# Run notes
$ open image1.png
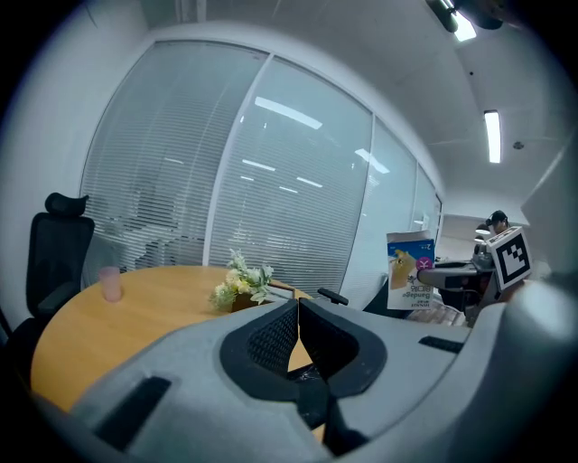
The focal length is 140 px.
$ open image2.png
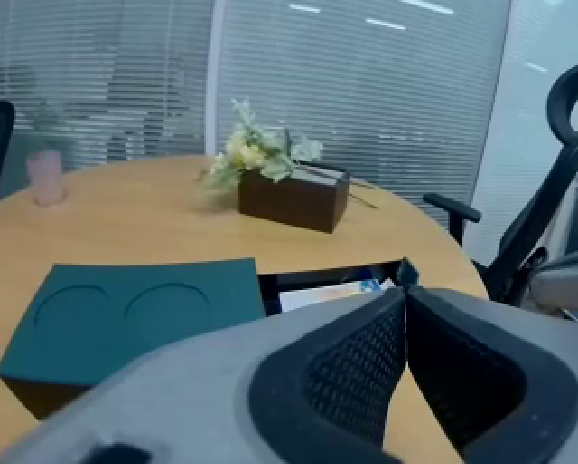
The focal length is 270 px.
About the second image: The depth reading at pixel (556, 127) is two hundred sixty-seven millimetres.
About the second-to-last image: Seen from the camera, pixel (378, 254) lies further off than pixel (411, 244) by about one thousand fifty-one millimetres.
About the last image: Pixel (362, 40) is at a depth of seven hundred twenty millimetres.
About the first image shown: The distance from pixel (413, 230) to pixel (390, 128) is one thousand three hundred sixty-three millimetres.
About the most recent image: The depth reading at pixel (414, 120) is eight hundred forty-nine millimetres.
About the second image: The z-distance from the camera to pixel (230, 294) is two hundred ninety-seven millimetres.
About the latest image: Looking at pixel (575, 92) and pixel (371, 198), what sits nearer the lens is pixel (575, 92).
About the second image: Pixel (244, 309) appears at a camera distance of two hundred eighty-two millimetres.
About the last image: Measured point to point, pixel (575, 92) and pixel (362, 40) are six hundred seventy-seven millimetres apart.
